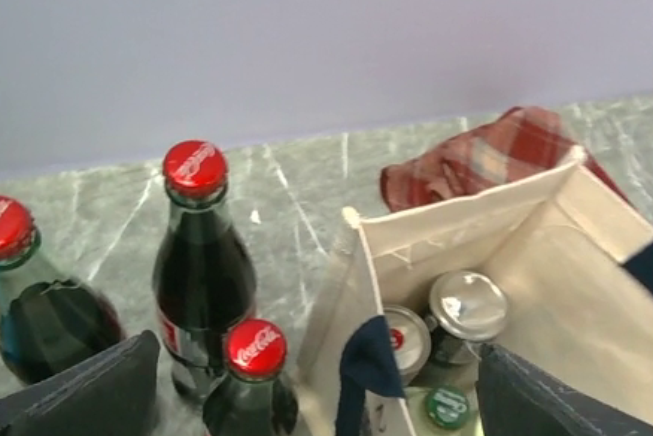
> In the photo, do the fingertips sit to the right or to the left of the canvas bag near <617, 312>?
left
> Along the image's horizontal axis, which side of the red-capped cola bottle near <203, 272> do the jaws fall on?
right
